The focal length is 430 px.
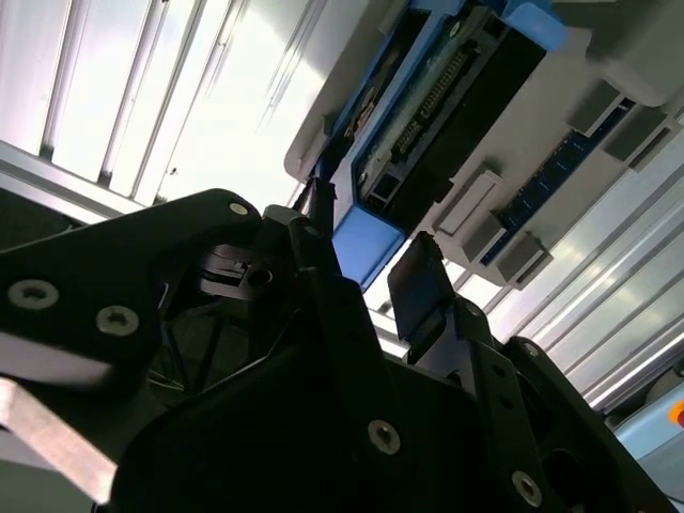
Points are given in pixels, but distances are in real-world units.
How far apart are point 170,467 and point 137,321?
2.4 cm

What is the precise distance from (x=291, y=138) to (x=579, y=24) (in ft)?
0.60

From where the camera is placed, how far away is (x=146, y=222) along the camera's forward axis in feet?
0.29

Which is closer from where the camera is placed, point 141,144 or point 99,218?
point 141,144

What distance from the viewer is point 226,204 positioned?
0.354ft

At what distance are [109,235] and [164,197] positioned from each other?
0.807ft

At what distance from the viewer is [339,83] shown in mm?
262

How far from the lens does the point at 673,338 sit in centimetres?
39.1

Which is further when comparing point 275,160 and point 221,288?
point 275,160

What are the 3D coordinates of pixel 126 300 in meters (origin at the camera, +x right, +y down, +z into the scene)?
(-0.036, 0.008, 0.071)

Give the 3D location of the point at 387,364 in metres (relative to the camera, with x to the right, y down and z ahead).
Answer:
(0.009, 0.021, 0.081)

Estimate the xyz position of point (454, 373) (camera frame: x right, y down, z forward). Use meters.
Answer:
(0.028, 0.029, 0.102)

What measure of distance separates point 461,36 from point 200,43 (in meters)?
0.19

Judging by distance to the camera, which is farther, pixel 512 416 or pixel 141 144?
pixel 141 144

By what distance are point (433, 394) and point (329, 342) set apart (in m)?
0.03

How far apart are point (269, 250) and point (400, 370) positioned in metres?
0.04

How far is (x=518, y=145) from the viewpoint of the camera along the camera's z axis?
0.924 feet

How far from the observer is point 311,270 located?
95 mm

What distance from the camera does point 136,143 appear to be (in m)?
0.29

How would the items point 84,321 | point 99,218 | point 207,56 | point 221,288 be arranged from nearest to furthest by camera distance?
point 84,321 → point 221,288 → point 207,56 → point 99,218

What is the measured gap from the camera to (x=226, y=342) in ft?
4.64

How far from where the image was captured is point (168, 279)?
0.09 m

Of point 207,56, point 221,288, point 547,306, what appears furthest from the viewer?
point 547,306
